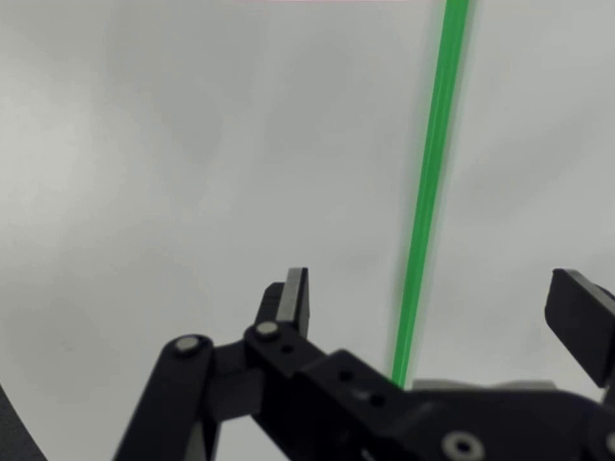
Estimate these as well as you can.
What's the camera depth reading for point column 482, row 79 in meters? 0.168 m
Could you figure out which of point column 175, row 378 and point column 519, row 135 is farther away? Point column 519, row 135
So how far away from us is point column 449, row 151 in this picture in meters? 0.184 m
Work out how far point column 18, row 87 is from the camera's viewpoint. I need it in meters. 0.213 m
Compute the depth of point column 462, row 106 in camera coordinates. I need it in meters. 0.175 m
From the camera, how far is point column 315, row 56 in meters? 0.178 m
